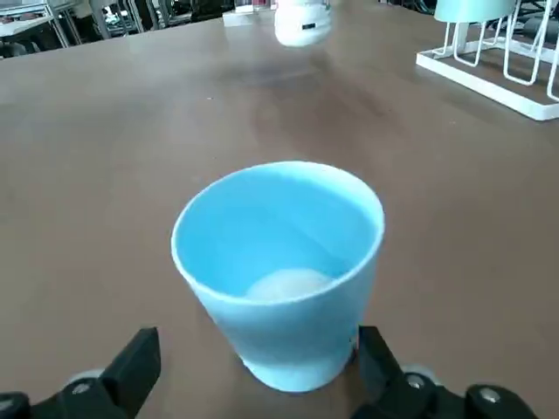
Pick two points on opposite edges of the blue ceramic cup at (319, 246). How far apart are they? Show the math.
Actual size ≈ 7.5 cm
Opposite edges: (214, 322), (380, 204)
Size in pixels = √((380 - 214)² + (322 - 204)²) = 204 px
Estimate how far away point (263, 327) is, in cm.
11.0
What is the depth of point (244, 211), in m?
0.160
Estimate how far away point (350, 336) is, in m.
0.139
